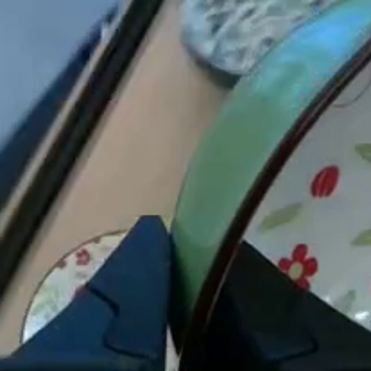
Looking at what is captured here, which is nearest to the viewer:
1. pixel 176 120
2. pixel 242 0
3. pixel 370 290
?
pixel 370 290

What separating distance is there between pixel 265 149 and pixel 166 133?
396mm

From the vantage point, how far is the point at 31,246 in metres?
0.467

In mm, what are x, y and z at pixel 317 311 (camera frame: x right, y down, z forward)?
(15, 14, 70)

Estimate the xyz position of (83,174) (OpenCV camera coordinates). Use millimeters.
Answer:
(-85, -9, 473)

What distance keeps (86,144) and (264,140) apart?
41.6cm

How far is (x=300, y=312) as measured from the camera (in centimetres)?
6.9

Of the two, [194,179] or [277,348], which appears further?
[194,179]

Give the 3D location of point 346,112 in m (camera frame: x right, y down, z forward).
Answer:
(0.034, -0.016, 0.127)

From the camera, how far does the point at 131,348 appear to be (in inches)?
2.35

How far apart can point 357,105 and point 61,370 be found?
4.17 inches

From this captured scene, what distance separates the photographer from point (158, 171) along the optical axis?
46.3 centimetres

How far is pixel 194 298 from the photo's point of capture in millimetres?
79

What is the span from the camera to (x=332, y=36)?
0.087 meters

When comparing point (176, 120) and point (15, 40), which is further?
point (15, 40)

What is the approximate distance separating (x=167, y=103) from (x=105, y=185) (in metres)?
0.087

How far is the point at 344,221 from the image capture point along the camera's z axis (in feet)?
0.456

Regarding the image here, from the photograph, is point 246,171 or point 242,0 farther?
point 242,0

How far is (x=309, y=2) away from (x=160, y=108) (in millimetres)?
152

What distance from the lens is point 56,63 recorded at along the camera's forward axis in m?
1.509

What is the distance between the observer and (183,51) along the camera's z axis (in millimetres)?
500

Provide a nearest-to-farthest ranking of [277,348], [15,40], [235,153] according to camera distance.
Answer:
[277,348] → [235,153] → [15,40]
